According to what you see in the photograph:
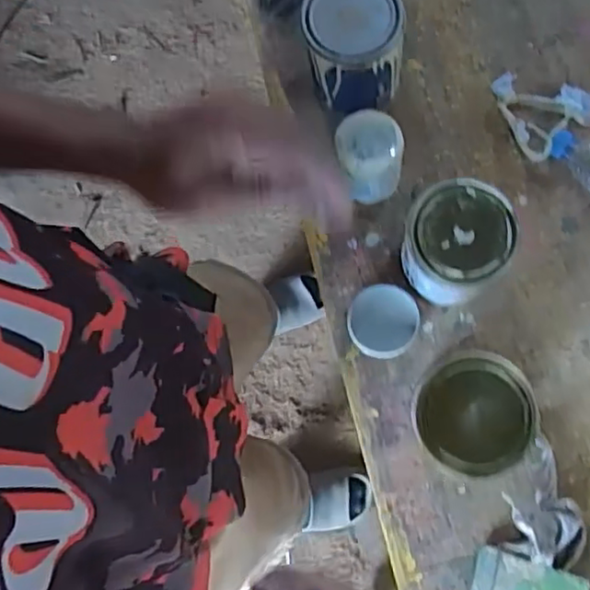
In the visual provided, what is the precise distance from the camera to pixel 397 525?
2.162ft

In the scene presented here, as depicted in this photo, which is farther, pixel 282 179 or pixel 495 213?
pixel 495 213

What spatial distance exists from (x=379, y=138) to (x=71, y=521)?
0.430m

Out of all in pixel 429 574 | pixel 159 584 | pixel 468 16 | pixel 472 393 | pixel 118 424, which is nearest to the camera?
pixel 118 424

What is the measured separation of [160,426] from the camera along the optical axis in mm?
484

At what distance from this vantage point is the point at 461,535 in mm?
647

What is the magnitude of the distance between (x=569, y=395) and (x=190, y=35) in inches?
56.46

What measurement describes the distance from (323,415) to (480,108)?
965 millimetres

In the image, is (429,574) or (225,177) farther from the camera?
(429,574)

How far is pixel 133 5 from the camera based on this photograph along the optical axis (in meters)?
1.721

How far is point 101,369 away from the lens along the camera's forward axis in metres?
0.391

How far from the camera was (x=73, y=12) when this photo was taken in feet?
5.793

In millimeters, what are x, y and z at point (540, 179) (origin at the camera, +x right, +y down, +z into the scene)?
(292, -137, 685)

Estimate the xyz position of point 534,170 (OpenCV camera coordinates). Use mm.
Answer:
(285, -148, 686)

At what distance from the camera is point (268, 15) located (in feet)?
2.503

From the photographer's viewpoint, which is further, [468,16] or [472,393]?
[468,16]

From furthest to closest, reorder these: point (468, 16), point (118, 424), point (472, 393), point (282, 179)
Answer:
1. point (468, 16)
2. point (472, 393)
3. point (118, 424)
4. point (282, 179)

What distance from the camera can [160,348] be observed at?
1.472 ft

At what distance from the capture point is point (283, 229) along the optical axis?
5.140 feet

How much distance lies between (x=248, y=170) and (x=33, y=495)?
204 millimetres

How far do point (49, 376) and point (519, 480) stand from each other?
496 millimetres

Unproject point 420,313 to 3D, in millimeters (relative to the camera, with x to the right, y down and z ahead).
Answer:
(145, 20, 692)

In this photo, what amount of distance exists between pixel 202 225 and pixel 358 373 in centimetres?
100.6
